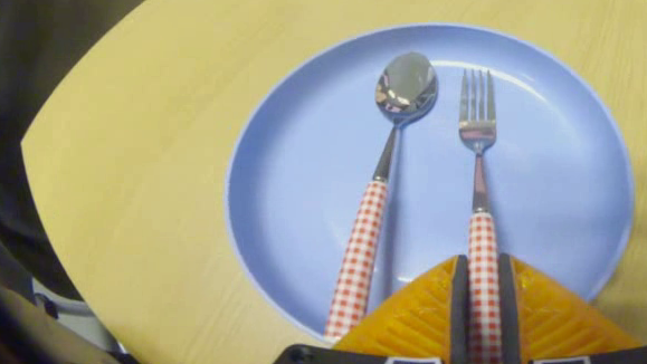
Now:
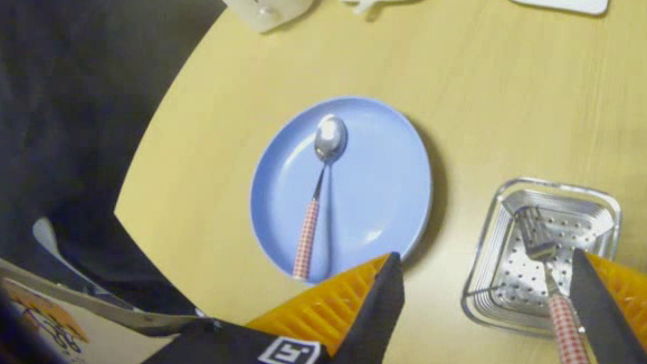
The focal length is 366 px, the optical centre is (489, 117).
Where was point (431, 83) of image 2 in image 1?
[562, 46]
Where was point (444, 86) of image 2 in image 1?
[581, 53]
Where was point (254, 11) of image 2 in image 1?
out of view
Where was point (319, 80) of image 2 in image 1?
[376, 14]
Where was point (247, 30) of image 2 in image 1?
out of view
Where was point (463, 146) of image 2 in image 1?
[620, 132]
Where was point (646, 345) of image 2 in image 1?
on the gripper
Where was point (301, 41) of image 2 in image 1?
out of view
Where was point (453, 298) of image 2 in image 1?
hidden
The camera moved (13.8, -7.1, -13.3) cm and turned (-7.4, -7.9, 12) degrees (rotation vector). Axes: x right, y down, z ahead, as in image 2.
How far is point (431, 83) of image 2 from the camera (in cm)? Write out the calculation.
Match in image 1: (562, 46)
Lens distortion: too large to triangulate
Depth by eye ≈ 39.1 cm
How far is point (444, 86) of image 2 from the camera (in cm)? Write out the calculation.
Match in image 1: (581, 53)
Lens distortion: too large to triangulate
Depth by eye ≈ 38.5 cm
